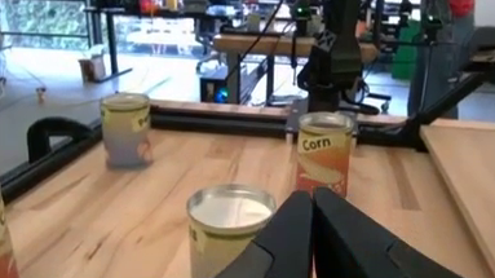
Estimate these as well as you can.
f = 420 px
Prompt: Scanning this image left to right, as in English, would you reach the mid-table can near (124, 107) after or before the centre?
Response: Before

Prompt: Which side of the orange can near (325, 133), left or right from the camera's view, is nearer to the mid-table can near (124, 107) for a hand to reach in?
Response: Left

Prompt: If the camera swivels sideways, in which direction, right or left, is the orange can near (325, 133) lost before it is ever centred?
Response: Left

